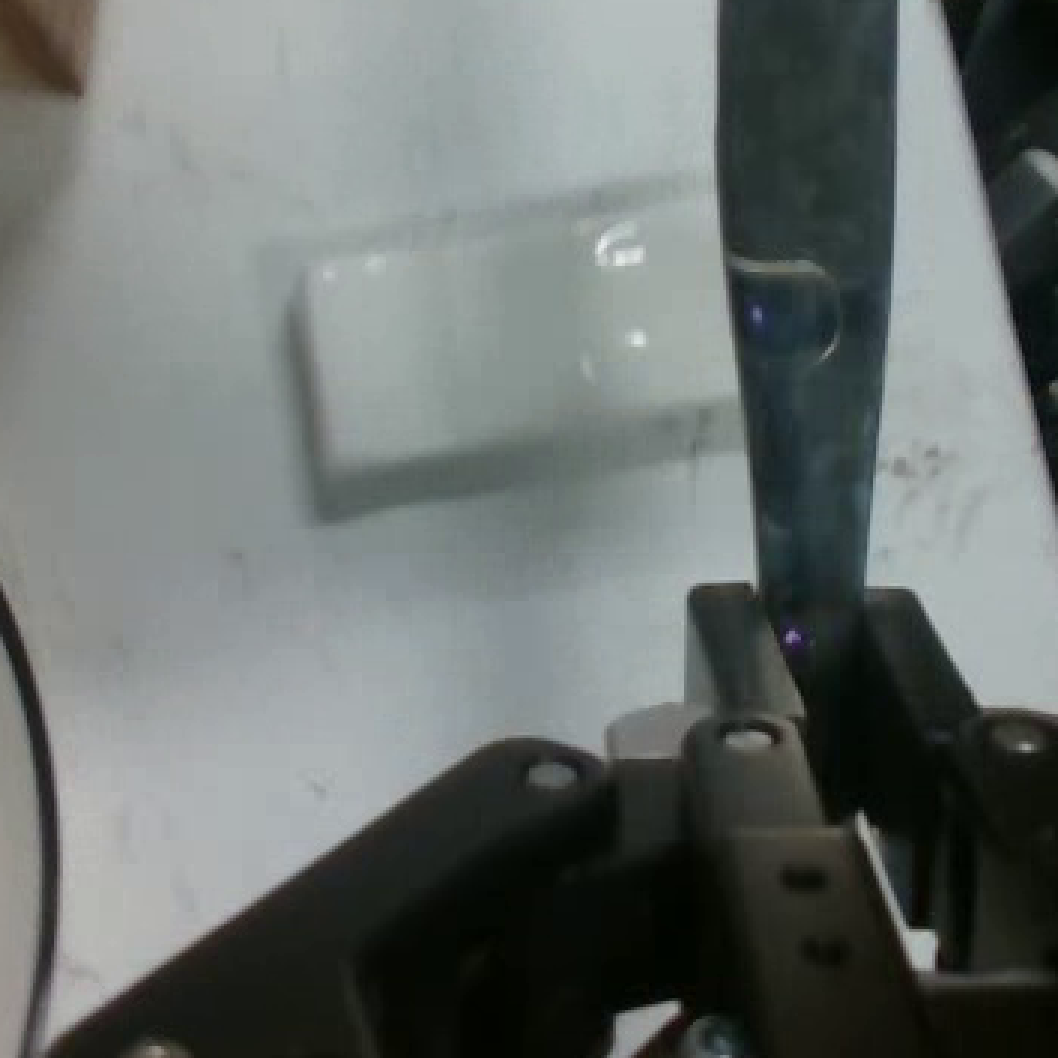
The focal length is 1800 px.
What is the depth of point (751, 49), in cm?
17.9
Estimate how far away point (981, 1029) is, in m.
0.105
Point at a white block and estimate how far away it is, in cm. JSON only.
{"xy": [506, 357], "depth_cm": 25.0}
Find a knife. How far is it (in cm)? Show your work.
Position in the image: (820, 153)
Endpoints: (719, 132), (895, 135)
Size in the image = √((895 − 719)² + (135 − 132)²) = 176 px
Real size ≈ 1.7 cm
Depth = focal length × real size ÷ size in the image = 1800 × 1.7 ÷ 176 = 17.4 cm
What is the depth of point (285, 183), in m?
0.263
